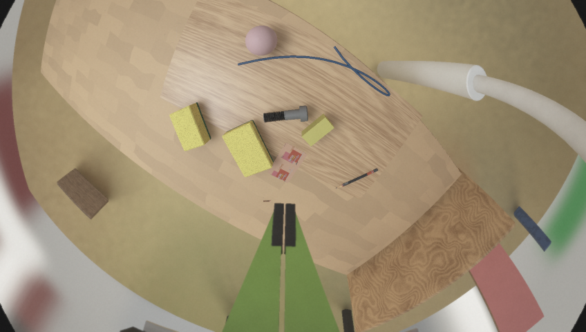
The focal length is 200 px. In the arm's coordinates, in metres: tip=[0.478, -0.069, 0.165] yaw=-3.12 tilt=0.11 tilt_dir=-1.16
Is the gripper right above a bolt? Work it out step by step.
Bolt: at (287, 115)
Going straight down, the gripper lands at: (294, 116)
Error right in the picture ≈ -0.013 m
Error up in the picture ≈ 0.002 m
Picture right, in the arm's axes = (cos(yaw), sin(yaw)) = (cos(-3.12), sin(-3.12)) = (-1.000, -0.022)
Picture up, in the arm's axes = (-sin(yaw), cos(yaw)) = (0.022, -1.000)
Move = error right × picture right + error up × picture up = -0.013 × (-1.000, -0.022) + 0.002 × (0.022, -1.000) = (0.013, -0.002) m
New position = tip + move = (0.478, -0.069) + (0.013, -0.002) = (0.491, -0.071) m
Length of the move = √(0.013² + (-0.002)²) = 0.013 m
Lined up (within 0.02 m)? 0.013 < 0.02, so yes
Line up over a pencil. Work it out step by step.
Pencil: at (358, 178)
Going straight down, the gripper lands at: (294, 116)
Error right in the picture ≈ 0.155 m
Error up in the picture ≈ -0.136 m
Picture right, in the arm's axes = (cos(yaw), sin(yaw)) = (cos(-3.12), sin(-3.12)) = (-1.000, -0.022)
Picture up, in the arm's axes = (-sin(yaw), cos(yaw)) = (0.022, -1.000)
Move = error right × picture right + error up × picture up = 0.155 × (-1.000, -0.022) + (-0.136) × (0.022, -1.000) = (-0.158, 0.133) m
New position = tip + move = (0.478, -0.069) + (-0.158, 0.133) = (0.320, 0.064) m
Length of the move = √((-0.158)² + 0.133²) = 0.207 m
Lined up before moving (within 0.02 m)? 0.207 ≥ 0.02, so no
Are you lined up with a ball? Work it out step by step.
Ball: at (261, 40)
Going straight down, the gripper lands at: (294, 116)
Error right in the picture ≈ -0.059 m
Error up in the picture ≈ 0.137 m
Picture right, in the arm's axes = (cos(yaw), sin(yaw)) = (cos(-3.12), sin(-3.12)) = (-1.000, -0.022)
Picture up, in the arm's axes = (-sin(yaw), cos(yaw)) = (0.022, -1.000)
Move = error right × picture right + error up × picture up = -0.059 × (-1.000, -0.022) + 0.137 × (0.022, -1.000) = (0.062, -0.136) m
New position = tip + move = (0.478, -0.069) + (0.062, -0.136) = (0.540, -0.205) m
Length of the move = √(0.062² + (-0.136)²) = 0.149 m
Lined up (within 0.02 m)? 0.149 ≥ 0.02, so no
